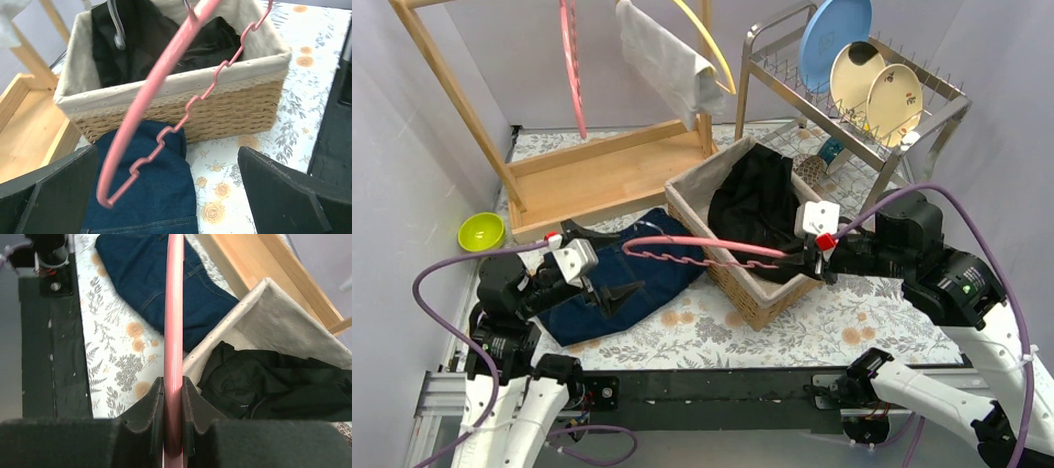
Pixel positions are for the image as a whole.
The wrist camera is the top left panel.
Compared with the fingertips, the skirt at (143,218) sits off to the side by 4.0cm to the left.
To be level with the skirt at (143,218), the gripper must still advance 4.3cm.
